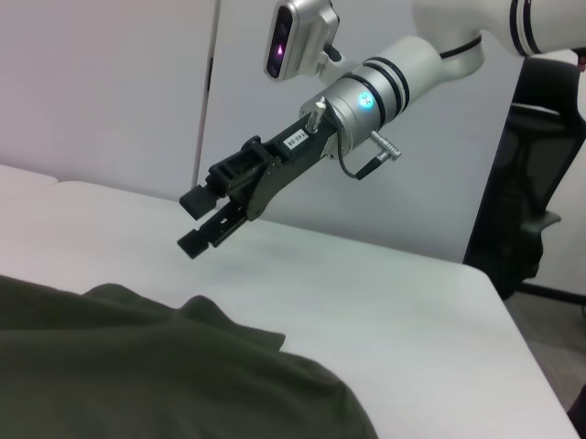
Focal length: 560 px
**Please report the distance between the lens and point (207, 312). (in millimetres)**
Maybe 445 millimetres.

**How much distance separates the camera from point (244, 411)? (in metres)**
Approximately 0.364 metres.

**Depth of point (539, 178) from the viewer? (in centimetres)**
Looks like 188.5 centimetres.

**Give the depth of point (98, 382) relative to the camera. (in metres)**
Estimated at 0.360 metres.

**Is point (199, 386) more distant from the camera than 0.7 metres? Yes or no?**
No.

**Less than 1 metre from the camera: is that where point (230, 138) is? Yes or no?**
Yes.

